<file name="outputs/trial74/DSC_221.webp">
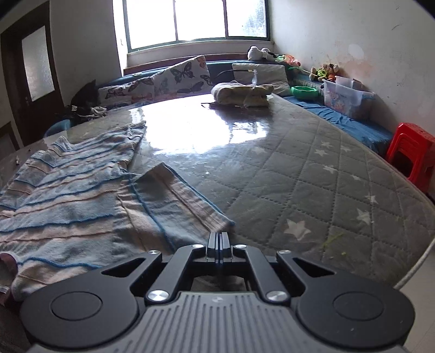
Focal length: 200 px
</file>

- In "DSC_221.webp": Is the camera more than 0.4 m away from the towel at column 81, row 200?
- no
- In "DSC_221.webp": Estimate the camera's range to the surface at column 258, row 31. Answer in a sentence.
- The camera is separated from the surface at column 258, row 31 by 2.34 m.
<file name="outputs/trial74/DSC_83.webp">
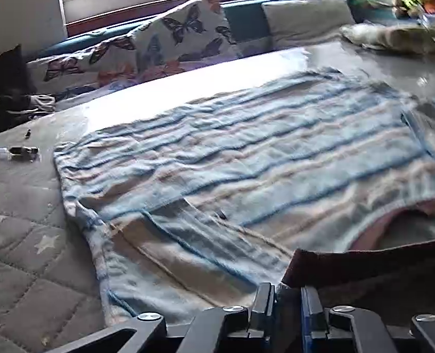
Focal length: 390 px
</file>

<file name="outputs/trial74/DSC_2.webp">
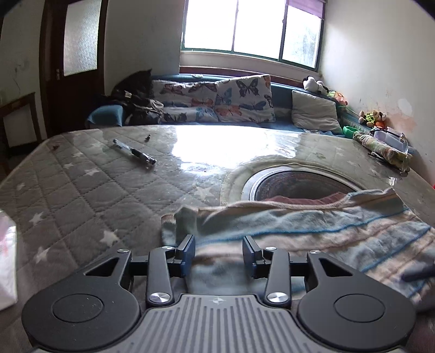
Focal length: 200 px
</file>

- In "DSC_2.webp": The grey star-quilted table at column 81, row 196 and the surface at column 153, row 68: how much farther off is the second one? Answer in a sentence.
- From the camera, the surface at column 153, row 68 is more distant than the grey star-quilted table at column 81, row 196 by 1.39 m.
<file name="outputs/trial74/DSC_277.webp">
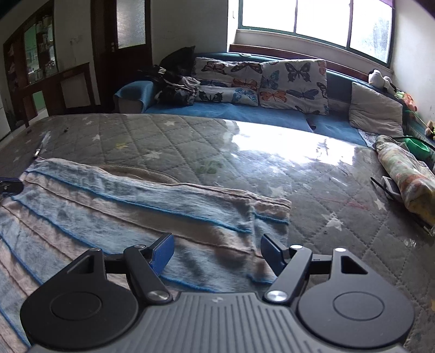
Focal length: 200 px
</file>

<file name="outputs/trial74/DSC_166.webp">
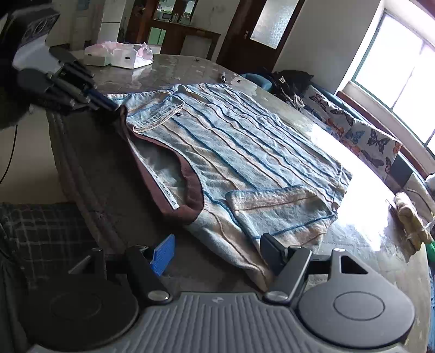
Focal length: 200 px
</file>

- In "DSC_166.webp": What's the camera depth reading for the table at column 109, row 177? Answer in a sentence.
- The table at column 109, row 177 has a depth from the camera of 0.20 m.
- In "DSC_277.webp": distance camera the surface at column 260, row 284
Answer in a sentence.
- In camera coordinates, the surface at column 260, row 284 has a depth of 0.14 m.
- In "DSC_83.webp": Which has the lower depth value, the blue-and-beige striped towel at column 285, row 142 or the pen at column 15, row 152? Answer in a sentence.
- Depth-wise, of the blue-and-beige striped towel at column 285, row 142 and the pen at column 15, row 152, the nearer is the blue-and-beige striped towel.
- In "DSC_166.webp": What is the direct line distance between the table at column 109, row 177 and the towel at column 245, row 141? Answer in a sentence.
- From the table at column 109, row 177 to the towel at column 245, row 141 it is 0.23 m.
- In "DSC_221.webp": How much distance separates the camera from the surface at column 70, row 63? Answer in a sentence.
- Relative to the camera, the surface at column 70, row 63 sits at a depth of 1.45 m.
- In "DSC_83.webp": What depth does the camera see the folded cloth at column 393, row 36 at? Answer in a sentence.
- The camera is separated from the folded cloth at column 393, row 36 by 0.66 m.
